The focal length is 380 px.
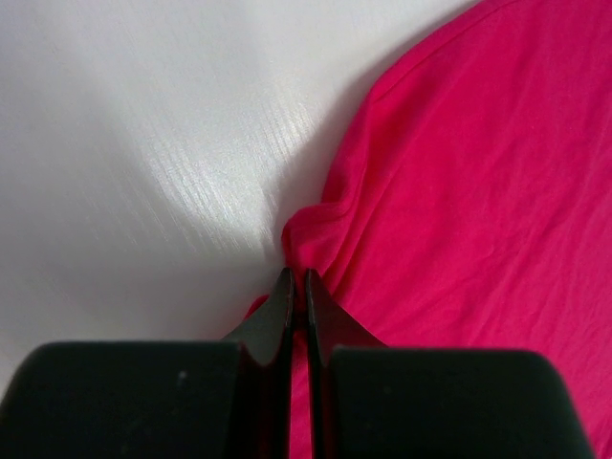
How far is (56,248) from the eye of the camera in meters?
0.111

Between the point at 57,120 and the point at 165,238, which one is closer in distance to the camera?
the point at 57,120

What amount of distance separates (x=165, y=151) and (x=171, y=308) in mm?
54

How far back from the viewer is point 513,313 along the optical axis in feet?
0.799

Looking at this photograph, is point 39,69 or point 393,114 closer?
point 39,69

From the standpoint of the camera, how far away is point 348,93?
151mm

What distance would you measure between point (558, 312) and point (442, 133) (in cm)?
19.1

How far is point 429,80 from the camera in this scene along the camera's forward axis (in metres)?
0.170

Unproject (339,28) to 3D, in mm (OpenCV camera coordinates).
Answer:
(13, -78, 143)

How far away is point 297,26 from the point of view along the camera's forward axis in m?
0.134

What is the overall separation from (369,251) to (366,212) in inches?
0.73

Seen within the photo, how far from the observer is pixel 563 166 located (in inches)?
9.50

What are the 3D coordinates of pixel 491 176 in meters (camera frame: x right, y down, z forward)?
(0.102, -0.030, 0.206)

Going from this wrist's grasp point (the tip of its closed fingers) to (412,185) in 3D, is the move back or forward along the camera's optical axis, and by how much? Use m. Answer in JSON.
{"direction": "forward", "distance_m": 0.030}

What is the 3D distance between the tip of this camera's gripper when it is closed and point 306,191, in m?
0.034

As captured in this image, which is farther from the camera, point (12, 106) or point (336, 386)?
point (12, 106)

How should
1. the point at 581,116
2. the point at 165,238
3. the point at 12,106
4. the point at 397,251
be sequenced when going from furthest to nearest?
the point at 581,116 → the point at 397,251 → the point at 165,238 → the point at 12,106

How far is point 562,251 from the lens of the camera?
26.1 centimetres

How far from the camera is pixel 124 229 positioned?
0.391ft

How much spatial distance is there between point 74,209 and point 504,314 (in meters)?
0.240

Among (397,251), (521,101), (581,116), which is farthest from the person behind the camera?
(581,116)

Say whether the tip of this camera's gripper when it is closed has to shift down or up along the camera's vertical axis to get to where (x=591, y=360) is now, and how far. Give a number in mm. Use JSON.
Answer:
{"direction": "down", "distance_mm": 96}

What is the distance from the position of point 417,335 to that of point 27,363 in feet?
0.624

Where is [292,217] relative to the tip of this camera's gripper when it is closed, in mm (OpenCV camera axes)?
(-3, -24, 0)

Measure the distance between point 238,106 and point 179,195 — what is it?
0.037m

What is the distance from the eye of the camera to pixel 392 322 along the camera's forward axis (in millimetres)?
187

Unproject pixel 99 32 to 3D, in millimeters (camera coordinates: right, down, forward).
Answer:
(-59, -56, 105)
